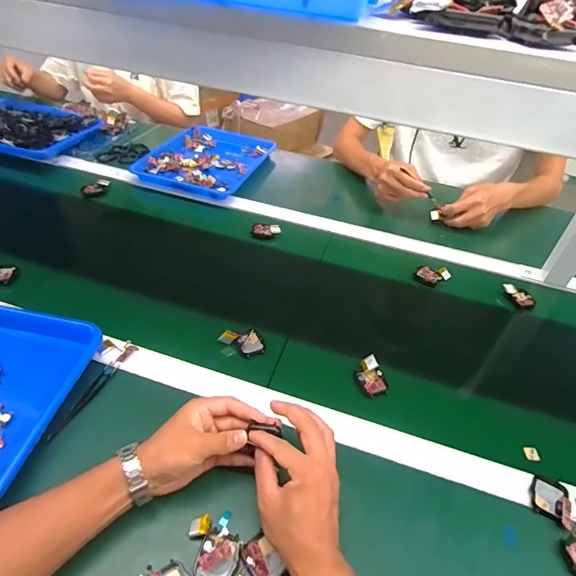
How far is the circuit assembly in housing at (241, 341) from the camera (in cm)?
60.4
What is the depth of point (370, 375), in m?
0.556
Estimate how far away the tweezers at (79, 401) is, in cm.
51.8
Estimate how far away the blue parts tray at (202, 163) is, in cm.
102.2
